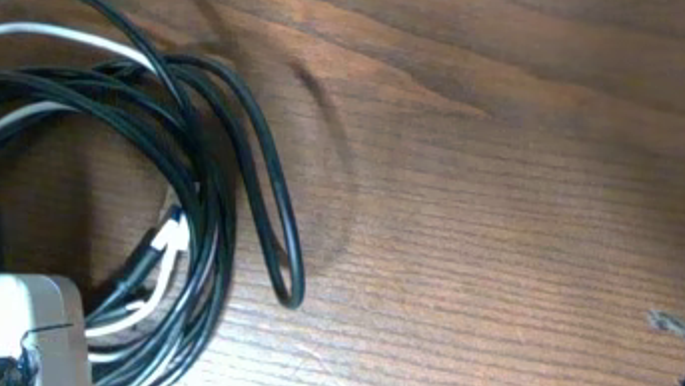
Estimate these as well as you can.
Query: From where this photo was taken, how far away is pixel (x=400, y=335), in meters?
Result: The camera is 0.245 meters from pixel (x=400, y=335).
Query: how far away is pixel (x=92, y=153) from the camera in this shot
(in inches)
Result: 9.9 inches.
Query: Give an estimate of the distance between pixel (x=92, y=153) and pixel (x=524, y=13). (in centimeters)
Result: Close to 17.8 centimeters.
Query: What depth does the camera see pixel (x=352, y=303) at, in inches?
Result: Around 9.7 inches.
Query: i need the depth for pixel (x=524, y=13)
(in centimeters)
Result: Approximately 25.7 centimeters.
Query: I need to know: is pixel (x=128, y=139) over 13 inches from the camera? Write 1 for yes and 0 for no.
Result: 0
